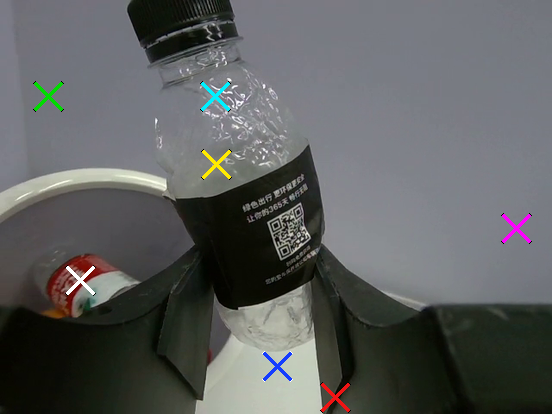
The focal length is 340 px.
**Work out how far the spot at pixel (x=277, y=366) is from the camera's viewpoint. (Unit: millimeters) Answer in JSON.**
{"result_mm": 587}

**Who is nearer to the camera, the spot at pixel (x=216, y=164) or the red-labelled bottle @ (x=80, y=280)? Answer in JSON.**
{"result": "spot at pixel (x=216, y=164)"}

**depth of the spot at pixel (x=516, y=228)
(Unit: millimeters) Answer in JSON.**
{"result_mm": 653}

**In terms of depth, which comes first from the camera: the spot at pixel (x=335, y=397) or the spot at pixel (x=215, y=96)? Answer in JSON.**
{"result": "spot at pixel (x=335, y=397)"}

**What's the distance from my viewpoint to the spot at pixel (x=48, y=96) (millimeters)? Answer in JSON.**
{"result_mm": 502}

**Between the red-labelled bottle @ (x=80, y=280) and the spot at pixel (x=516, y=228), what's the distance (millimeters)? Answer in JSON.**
{"result_mm": 736}

